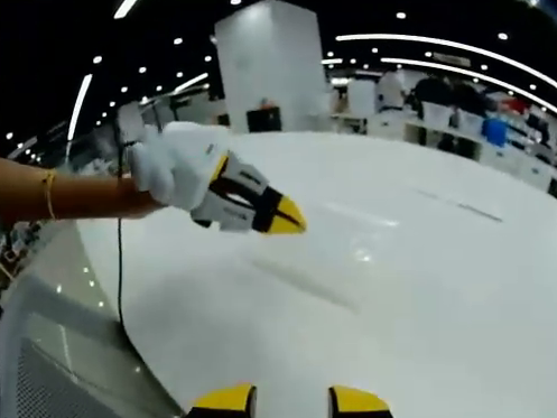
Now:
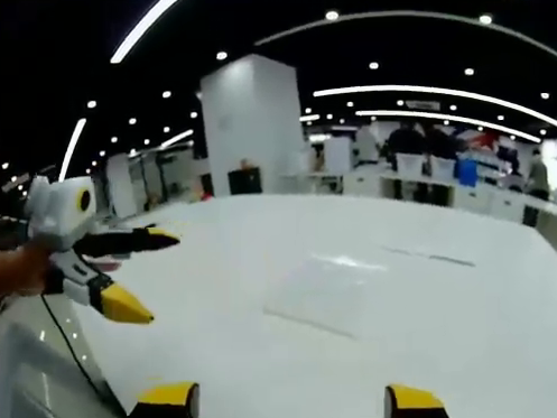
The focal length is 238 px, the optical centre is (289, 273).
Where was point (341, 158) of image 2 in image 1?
[365, 102]
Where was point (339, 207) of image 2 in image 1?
[360, 150]
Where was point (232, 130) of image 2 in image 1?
[250, 72]
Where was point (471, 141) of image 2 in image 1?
[501, 103]
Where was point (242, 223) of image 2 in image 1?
[261, 160]
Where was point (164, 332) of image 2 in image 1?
[178, 269]
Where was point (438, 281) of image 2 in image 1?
[462, 233]
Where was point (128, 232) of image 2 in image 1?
moved
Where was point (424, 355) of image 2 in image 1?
[444, 306]
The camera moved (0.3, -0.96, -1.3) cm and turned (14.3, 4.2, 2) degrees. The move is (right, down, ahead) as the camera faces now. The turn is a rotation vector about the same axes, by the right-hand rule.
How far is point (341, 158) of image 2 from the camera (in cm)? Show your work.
Match in image 1: (365, 102)
Lens distortion: too large to triangulate
Estimated depth ≈ 228.8 cm
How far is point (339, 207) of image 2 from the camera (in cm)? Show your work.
Match in image 1: (360, 150)
Lens distortion: too large to triangulate
Estimated depth ≈ 82.6 cm
